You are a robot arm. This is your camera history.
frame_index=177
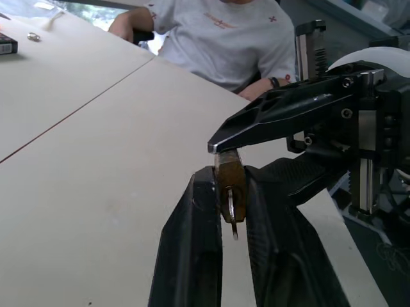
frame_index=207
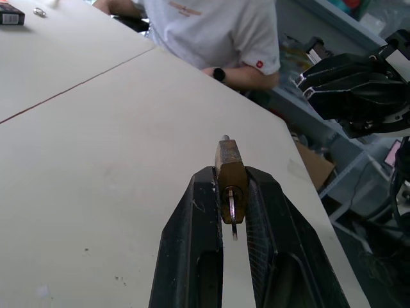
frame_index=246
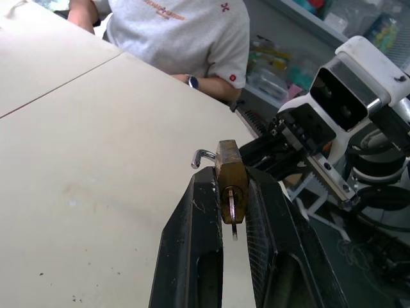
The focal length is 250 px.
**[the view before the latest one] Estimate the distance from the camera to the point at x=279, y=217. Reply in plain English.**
The point at x=279, y=217 has a depth from the camera of 6.5cm.

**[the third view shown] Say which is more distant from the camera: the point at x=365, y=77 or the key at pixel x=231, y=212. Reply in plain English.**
Between the point at x=365, y=77 and the key at pixel x=231, y=212, the one lying at greater depth is the point at x=365, y=77.

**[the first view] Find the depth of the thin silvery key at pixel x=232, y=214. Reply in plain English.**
By my estimate, the thin silvery key at pixel x=232, y=214 is 8.6cm from the camera.

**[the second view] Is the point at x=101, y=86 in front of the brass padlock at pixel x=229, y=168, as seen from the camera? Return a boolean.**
false

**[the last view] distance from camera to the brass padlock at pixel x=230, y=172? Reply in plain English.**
By my estimate, the brass padlock at pixel x=230, y=172 is 8.7cm from the camera.

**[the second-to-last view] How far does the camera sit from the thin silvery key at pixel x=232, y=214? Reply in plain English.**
Relative to the camera, the thin silvery key at pixel x=232, y=214 sits at a depth of 8.7cm.

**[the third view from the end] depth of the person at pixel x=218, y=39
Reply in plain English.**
The z-distance from the camera to the person at pixel x=218, y=39 is 78.4cm.

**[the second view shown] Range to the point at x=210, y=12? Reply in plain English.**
The point at x=210, y=12 lies at roughly 71.9cm from the camera.

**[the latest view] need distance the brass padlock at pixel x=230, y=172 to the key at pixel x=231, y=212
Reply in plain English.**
The Euclidean distance from the brass padlock at pixel x=230, y=172 to the key at pixel x=231, y=212 measures 1.4cm.

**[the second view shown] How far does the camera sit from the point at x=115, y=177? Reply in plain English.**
Looking through the camera, the point at x=115, y=177 is about 21.1cm away.

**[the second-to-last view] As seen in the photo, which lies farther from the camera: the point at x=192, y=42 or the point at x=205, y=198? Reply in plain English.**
Of the point at x=192, y=42 and the point at x=205, y=198, the more distant from the viewpoint is the point at x=192, y=42.

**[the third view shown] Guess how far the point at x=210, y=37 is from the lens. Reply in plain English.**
The point at x=210, y=37 lies at roughly 71.6cm from the camera.

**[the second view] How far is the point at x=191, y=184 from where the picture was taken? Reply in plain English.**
The z-distance from the camera to the point at x=191, y=184 is 8.7cm.

